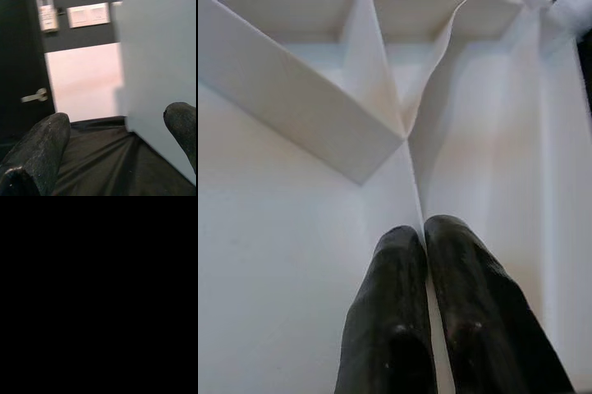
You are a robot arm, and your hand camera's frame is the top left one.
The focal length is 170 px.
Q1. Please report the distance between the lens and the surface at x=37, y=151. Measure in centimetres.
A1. 6.4 cm

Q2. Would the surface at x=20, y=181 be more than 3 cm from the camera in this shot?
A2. yes

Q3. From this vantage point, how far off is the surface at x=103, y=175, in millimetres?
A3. 335 mm

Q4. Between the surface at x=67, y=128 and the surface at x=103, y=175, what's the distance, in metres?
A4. 0.275 m

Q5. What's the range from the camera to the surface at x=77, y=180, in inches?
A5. 13.0 in

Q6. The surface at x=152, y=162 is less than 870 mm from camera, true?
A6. yes

